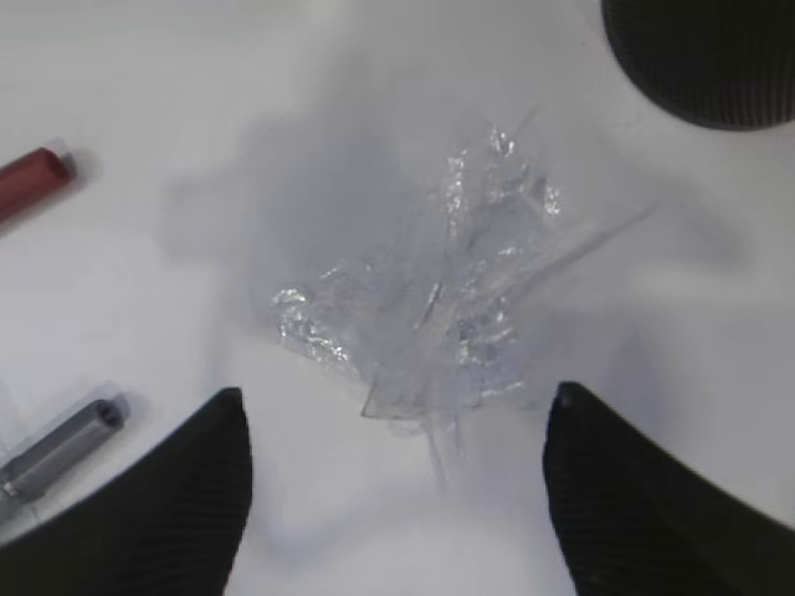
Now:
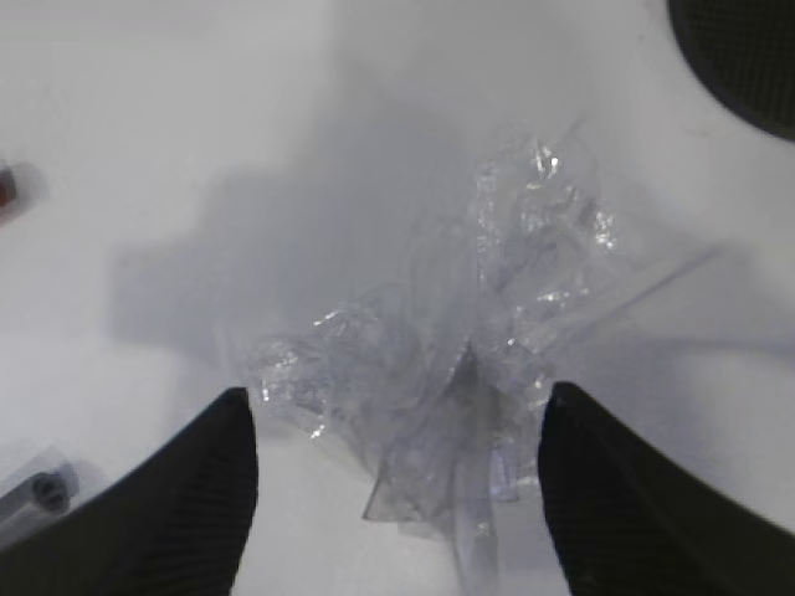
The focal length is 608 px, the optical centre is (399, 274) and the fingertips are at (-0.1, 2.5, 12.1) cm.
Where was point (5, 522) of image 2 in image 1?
[73, 438]
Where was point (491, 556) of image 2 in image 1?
[459, 446]
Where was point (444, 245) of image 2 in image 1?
[422, 208]
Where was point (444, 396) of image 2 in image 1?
[421, 328]
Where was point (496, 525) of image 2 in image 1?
[463, 425]
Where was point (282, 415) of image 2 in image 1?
[296, 347]
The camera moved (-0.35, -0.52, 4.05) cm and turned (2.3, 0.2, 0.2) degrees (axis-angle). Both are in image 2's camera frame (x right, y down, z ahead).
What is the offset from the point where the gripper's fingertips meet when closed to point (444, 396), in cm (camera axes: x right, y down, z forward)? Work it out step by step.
In image 1: (421, 328)
Lens distortion: small
Without the rotation = (421, 328) rotated by (-2.3, -0.2, -0.2) degrees = (419, 353)
Shift in y = 353 − 396 = -43 px
Pixels from centre = 353 − 274 = 79 px
Depth = (focal length × move down − pixels from centre × move ahead) ÷ shift = (608 × (-0.52) − 79 × 4.05) ÷ (-43) = (-316.16 − 319.95) ÷ (-43) = -636.11 ÷ (-43) = 14.8 cm
Right of the camera = (x − centre x) × depth ÷ focal length = (444 − 399) × 14.8 ÷ 608 = 1.1 cm
Down from the camera = (y − centre y) × depth ÷ focal length = (396 − 274) × 14.8 ÷ 608 = 3.0 cm
Offset = (right, down, depth) − fingertips = (1.1, 3.0, 14.8) − (-0.1, 2.5, 12.1) = (1.2, 0.5, 2.7) cm
Between the fingers? no
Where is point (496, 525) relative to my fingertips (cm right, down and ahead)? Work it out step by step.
In image 1: (463, 425)
Lens distortion: small
Without the rotation = (463, 425) rotated by (-2.3, -0.2, -0.2) degrees = (462, 451)
Shift in y = 451 − 525 = -74 px
Pixels from centre = 451 − 274 = 177 px
Depth = (focal length × move down − pixels from centre × move ahead) ÷ shift = (608 × (-0.52) − 177 × 4.05) ÷ (-74) = (-316.16 − 716.85) ÷ (-74) = -1033.01 ÷ (-74) = 14.0 cm
Right of the camera = (x − centre x) × depth ÷ focal length = (496 − 399) × 14.0 ÷ 608 = 2.2 cm
Down from the camera = (y − centre y) × depth ÷ focal length = (525 − 274) × 14.0 ÷ 608 = 5.8 cm
Offset = (right, down, depth) − fingertips = (2.2, 5.8, 14.0) − (-0.1, 2.5, 12.1) = (2.3, 3.3, 1.9) cm
Between the fingers? no
